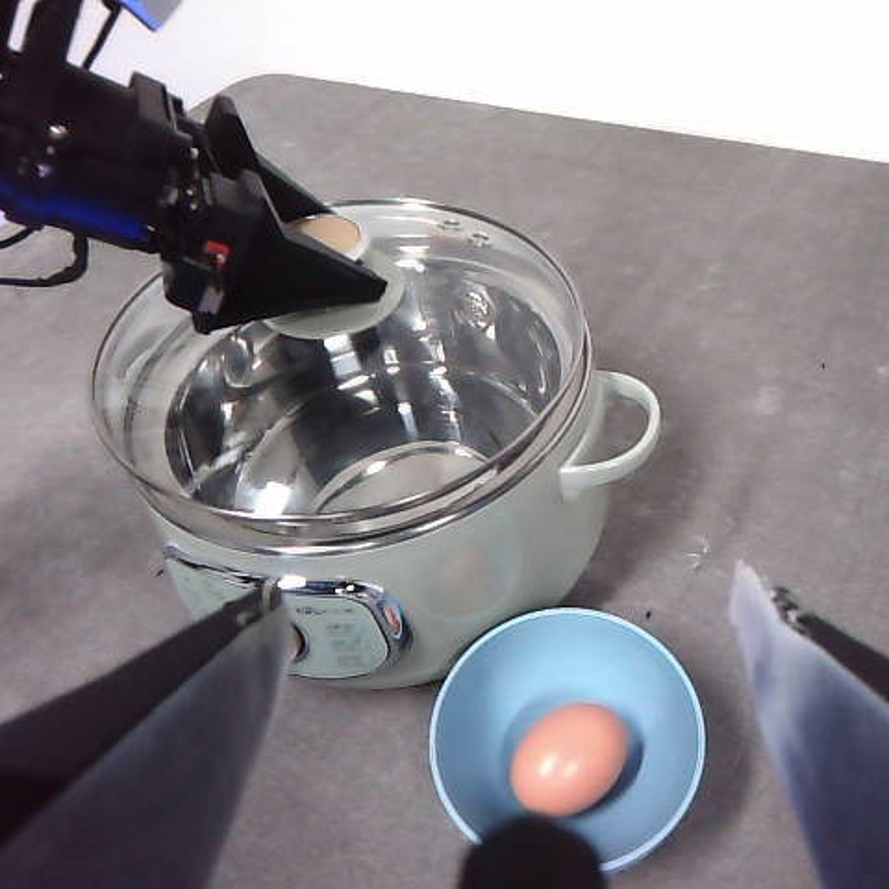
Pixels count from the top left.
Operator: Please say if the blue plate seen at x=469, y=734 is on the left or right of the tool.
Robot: Left.
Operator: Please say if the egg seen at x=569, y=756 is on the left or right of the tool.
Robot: Right.
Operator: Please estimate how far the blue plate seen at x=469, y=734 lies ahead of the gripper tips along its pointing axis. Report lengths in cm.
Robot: About 20.4 cm along the axis.
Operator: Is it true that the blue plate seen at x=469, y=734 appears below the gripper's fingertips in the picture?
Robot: Yes.
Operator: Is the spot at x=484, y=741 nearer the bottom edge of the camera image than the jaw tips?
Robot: Yes.
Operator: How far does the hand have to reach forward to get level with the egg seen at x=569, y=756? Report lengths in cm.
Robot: Close to 18.3 cm.
